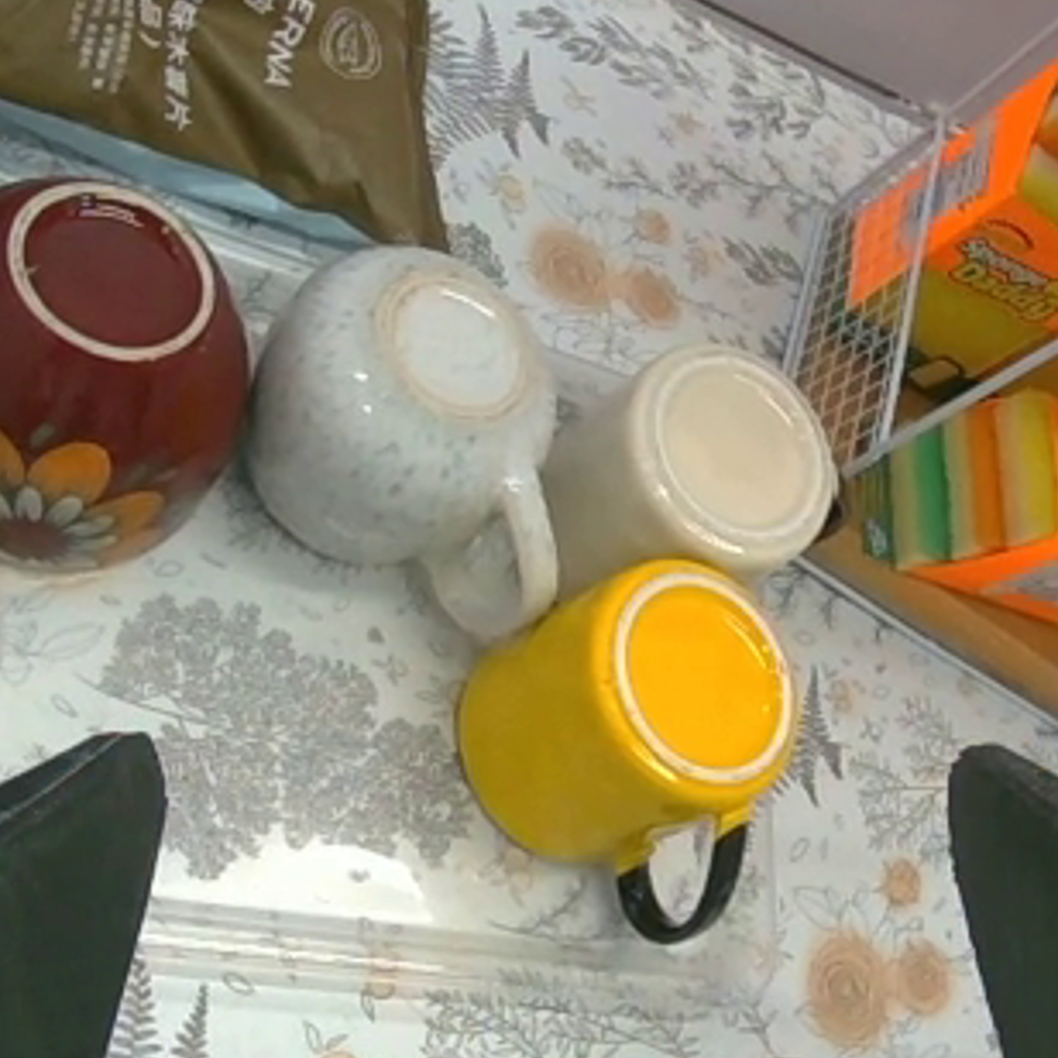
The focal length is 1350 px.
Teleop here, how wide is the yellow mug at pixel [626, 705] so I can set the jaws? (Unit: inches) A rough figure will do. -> Around 4 inches.
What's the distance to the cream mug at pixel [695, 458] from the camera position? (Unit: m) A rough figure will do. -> Around 0.45 meters.
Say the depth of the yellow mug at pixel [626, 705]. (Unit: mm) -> Around 404 millimeters.
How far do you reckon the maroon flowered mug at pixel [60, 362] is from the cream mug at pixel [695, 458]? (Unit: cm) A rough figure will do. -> Around 20 centimeters.
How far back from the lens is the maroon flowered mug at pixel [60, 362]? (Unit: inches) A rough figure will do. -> Around 14 inches.
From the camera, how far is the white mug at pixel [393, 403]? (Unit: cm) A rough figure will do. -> Around 40 centimeters.
